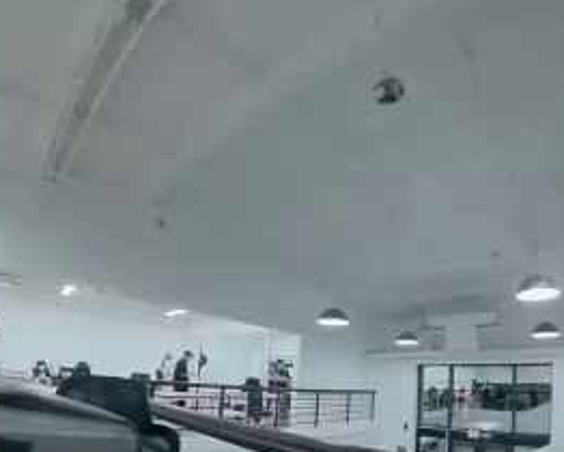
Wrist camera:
From this vantage point, how far off is point (136, 291)? Answer in m. Reply in plain English.
The depth is 4.96 m.

distance from camera to point (427, 356)? Answer in m. Reply in plain English.
Maybe 5.99 m.

Point (134, 218): more than 3 m from the lens or not? Write 1 for yes and 0 for no.
1

Is point (468, 358) out past 10 m from the camera? Write 1 for yes and 0 for no.
0

Q: distance between point (358, 289) and point (136, 291)? Answer in m. Reply in plain English.
Approximately 3.79 m.

Estimate the distance between the camera and point (358, 289). Answer in m. Reply in plain English.
I'd estimate 5.68 m.

Check whether point (405, 222) lies at a greater depth than point (382, 261). Write 1 for yes and 0 for no.
0

